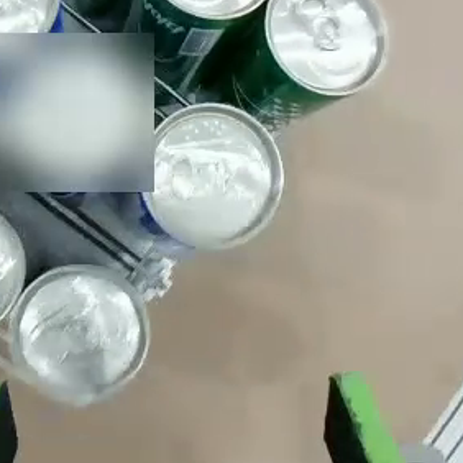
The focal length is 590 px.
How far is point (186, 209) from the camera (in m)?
0.207
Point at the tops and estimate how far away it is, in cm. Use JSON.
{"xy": [217, 174], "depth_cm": 21.0}
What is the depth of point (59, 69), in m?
0.202
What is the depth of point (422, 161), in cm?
37.8
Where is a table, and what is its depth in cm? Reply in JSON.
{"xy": [432, 20], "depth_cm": 38.4}
